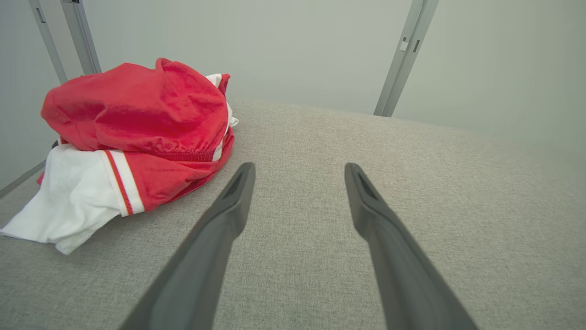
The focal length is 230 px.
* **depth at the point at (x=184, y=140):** 218 millimeters
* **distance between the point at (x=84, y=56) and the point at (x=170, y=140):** 691 millimeters
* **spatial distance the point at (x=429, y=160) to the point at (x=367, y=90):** 481 millimeters
